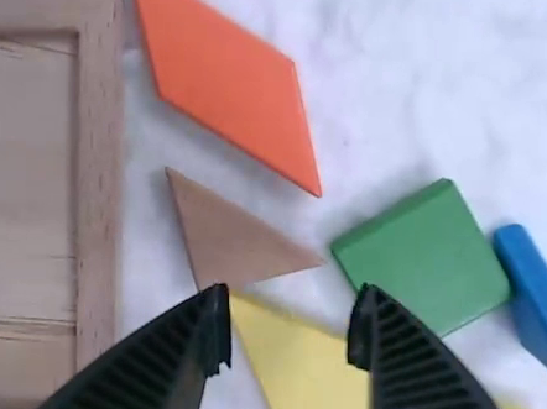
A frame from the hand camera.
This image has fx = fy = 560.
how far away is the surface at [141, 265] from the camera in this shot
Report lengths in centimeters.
15.2 centimeters

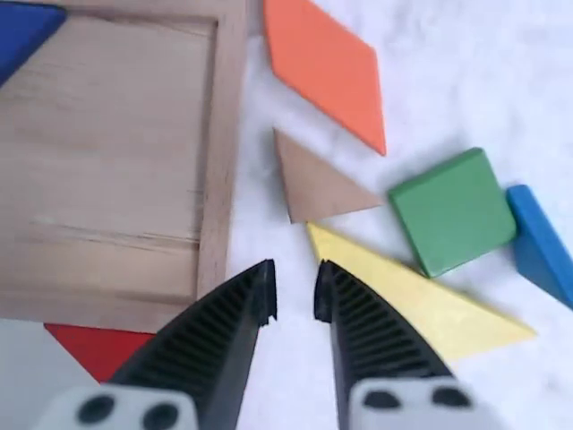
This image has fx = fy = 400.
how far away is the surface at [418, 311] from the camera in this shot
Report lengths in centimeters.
15.4 centimeters

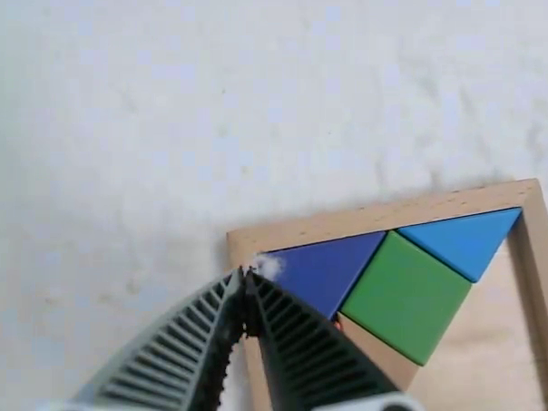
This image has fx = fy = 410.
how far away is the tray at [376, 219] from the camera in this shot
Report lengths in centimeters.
15.5 centimeters

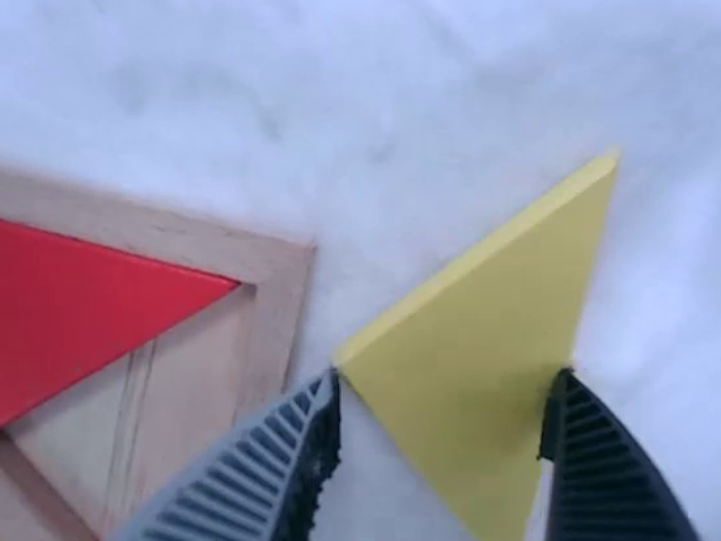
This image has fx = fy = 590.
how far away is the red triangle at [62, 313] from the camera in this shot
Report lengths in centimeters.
11.8 centimeters

